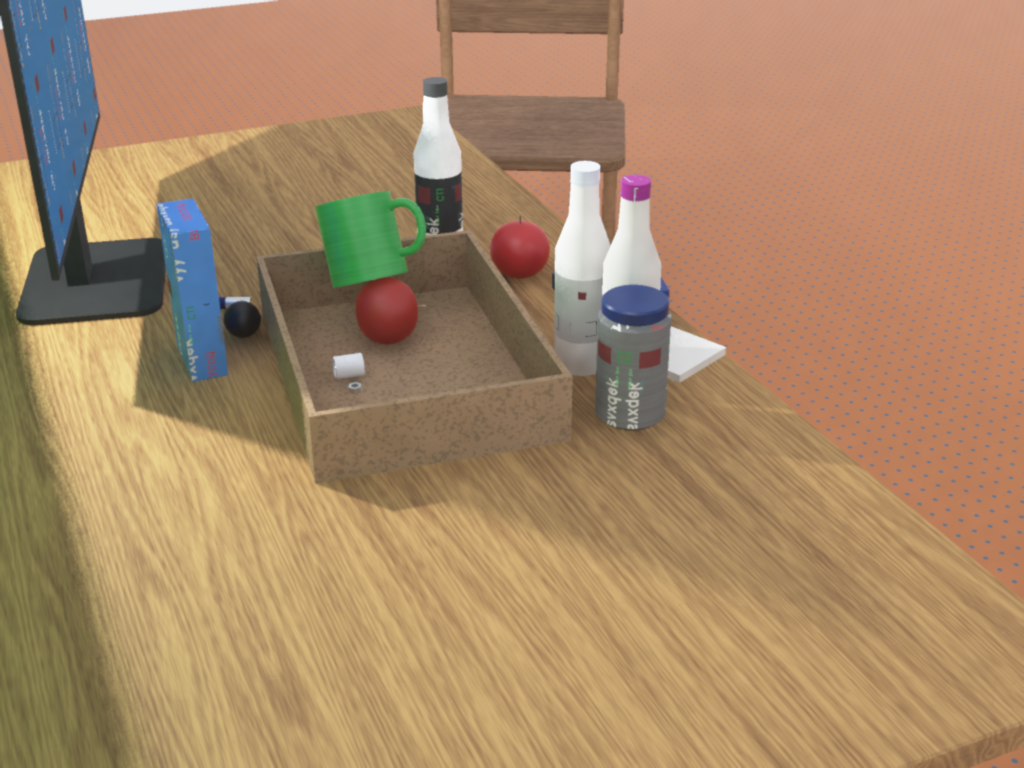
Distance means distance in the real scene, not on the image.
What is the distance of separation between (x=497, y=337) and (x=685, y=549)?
436mm

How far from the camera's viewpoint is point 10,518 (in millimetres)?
1229

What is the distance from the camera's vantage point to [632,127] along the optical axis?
4288mm

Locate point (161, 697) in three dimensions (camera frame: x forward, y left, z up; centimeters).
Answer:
(102.3, 27.0, -24.1)

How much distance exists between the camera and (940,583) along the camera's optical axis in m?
1.14

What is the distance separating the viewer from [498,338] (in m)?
1.53

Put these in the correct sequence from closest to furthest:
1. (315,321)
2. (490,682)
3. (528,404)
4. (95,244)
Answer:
1. (490,682)
2. (528,404)
3. (315,321)
4. (95,244)

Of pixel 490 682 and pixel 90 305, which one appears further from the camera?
pixel 90 305

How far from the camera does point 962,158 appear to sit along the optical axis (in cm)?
402.7

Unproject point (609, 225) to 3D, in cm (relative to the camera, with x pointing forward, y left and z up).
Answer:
(279.6, -20.5, 33.4)

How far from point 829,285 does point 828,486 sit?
2075mm

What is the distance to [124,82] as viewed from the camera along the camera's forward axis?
4.73 metres

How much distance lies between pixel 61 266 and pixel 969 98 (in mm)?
3835

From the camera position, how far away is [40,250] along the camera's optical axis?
1732 mm

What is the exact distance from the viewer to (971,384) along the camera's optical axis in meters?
2.83

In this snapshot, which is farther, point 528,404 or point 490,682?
point 528,404

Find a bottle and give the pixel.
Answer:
(580, 273)

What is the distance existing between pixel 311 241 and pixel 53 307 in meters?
0.35

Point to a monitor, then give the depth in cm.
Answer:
(60, 174), 144.6 cm
